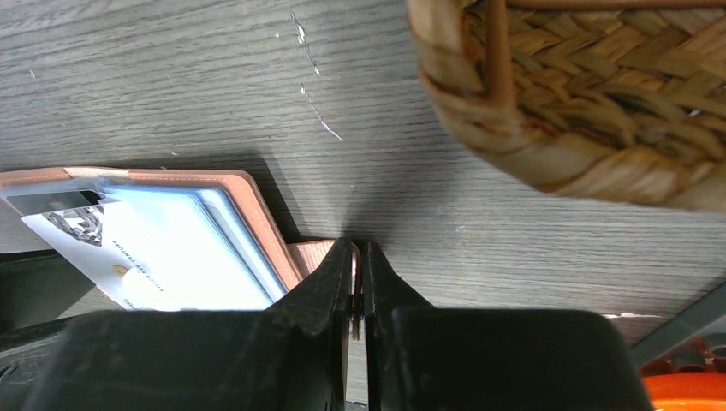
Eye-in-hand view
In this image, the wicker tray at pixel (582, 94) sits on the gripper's right.
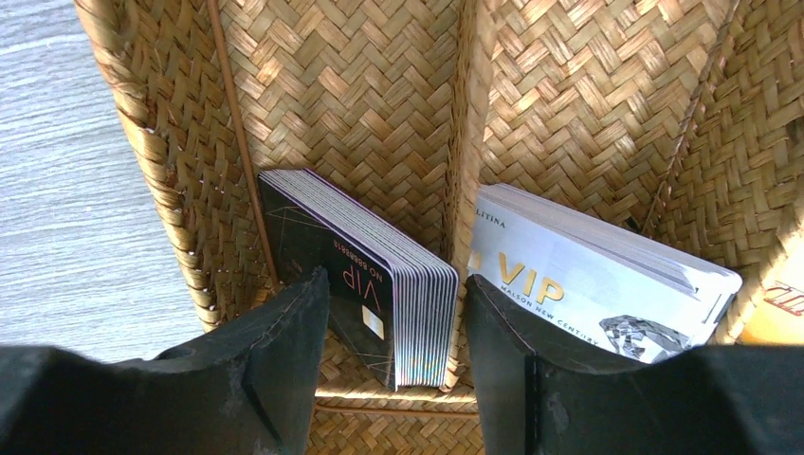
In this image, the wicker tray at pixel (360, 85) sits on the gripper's left.
